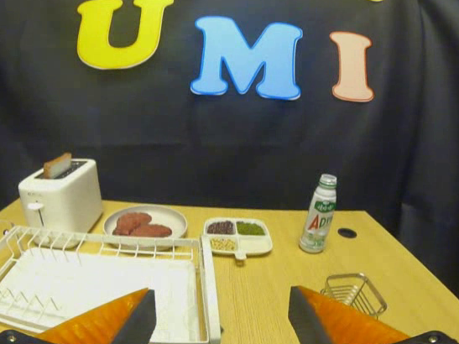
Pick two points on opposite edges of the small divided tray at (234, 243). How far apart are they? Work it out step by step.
Actual span ≈ 14.7 cm
Edge pixels: (207, 238), (270, 238)
Span in pixels = 270 - 207 = 63 px
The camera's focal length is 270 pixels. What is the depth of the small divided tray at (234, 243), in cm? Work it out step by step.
Depth = focal length × actual span / span in pixels = 270 × 14.7 / 63 = 63.0 cm
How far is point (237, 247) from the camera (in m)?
0.582
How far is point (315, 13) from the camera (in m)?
0.731
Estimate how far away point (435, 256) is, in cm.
77.7
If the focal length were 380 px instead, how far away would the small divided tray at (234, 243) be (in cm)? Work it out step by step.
Depth = focal length × actual span / span in pixels = 380 × 14.7 / 63 = 88.7 cm
